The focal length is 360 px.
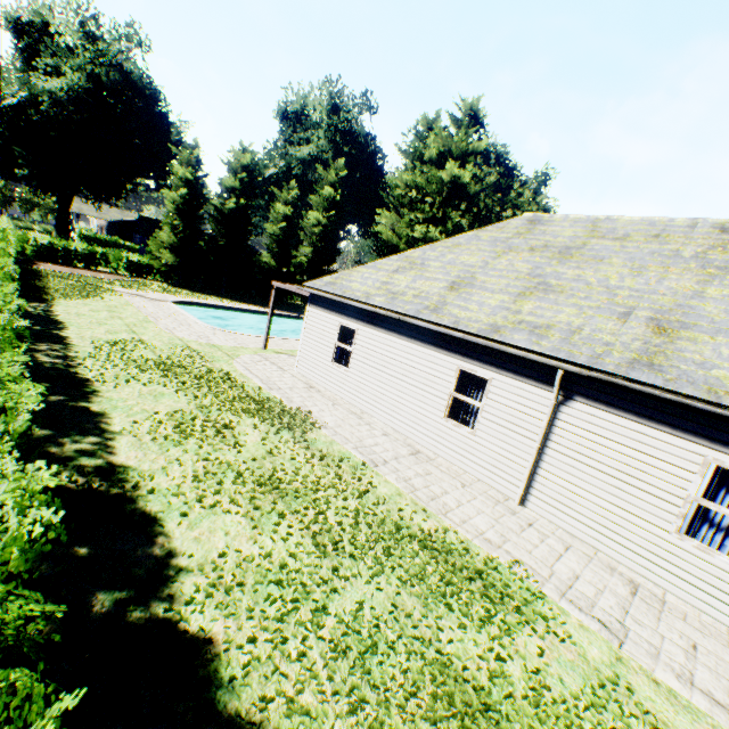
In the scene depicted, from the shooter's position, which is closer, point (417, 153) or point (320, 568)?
point (320, 568)

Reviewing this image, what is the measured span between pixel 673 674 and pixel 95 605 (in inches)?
283

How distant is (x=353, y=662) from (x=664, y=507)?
6134 mm

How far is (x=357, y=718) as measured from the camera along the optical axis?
3484mm

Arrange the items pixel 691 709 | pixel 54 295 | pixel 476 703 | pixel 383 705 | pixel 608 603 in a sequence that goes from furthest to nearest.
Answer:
pixel 54 295, pixel 608 603, pixel 691 709, pixel 476 703, pixel 383 705

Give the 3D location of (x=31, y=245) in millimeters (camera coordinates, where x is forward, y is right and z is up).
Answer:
(27750, -25365, 9062)

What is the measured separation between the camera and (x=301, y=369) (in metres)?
14.6

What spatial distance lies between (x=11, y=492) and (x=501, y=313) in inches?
365

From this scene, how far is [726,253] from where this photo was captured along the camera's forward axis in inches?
342

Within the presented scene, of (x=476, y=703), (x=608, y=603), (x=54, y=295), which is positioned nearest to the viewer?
(x=476, y=703)

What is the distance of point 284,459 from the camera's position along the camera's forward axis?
7.84 m

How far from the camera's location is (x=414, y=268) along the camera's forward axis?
12.6 meters

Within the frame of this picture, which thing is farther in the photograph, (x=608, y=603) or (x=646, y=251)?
(x=646, y=251)

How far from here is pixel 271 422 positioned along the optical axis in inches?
369

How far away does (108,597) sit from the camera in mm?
4047

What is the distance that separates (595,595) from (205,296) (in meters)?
31.5

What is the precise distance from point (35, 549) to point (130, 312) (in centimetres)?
1875

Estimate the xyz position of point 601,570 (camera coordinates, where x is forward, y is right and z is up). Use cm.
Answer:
(668, 435, -377)

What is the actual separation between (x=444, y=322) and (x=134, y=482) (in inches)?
298

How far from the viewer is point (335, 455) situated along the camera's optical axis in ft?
28.2

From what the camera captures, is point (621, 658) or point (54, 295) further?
point (54, 295)

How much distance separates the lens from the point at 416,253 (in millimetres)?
13492

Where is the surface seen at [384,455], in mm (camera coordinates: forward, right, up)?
(9211, 504, -2288)
